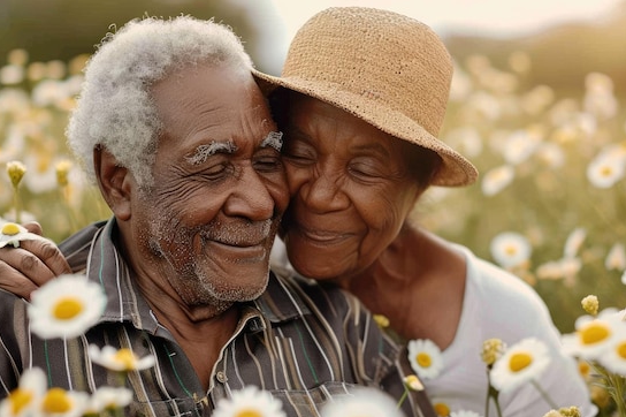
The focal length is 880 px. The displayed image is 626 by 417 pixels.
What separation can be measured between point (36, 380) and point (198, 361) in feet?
3.27

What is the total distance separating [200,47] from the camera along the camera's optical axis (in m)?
2.67

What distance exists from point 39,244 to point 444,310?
1644 mm

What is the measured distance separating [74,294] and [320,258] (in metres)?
1.25

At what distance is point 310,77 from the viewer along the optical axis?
299 cm

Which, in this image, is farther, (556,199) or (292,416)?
(556,199)

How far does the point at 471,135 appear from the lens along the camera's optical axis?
638cm

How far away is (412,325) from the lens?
11.4 feet

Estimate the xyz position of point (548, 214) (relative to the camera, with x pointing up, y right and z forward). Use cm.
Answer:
(-4, 153, 568)

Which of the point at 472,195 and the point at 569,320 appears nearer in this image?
the point at 569,320

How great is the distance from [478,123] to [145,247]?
184 inches

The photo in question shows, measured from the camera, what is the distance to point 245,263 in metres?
2.69

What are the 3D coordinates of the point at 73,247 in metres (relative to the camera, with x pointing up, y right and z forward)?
(-0.13, -0.78, 2.87)

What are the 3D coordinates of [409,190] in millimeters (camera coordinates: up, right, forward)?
(65, 348, 3168)

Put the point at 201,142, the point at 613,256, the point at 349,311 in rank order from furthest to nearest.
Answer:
the point at 613,256, the point at 349,311, the point at 201,142

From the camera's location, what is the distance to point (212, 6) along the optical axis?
69.6 ft

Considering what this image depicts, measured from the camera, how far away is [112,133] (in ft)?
8.71

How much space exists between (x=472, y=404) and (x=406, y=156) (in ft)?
3.48

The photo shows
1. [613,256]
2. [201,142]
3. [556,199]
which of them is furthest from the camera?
[556,199]

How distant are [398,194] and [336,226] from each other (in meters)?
0.26

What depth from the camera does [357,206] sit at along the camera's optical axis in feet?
9.80

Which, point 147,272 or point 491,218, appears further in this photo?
point 491,218

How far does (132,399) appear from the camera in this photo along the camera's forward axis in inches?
96.2
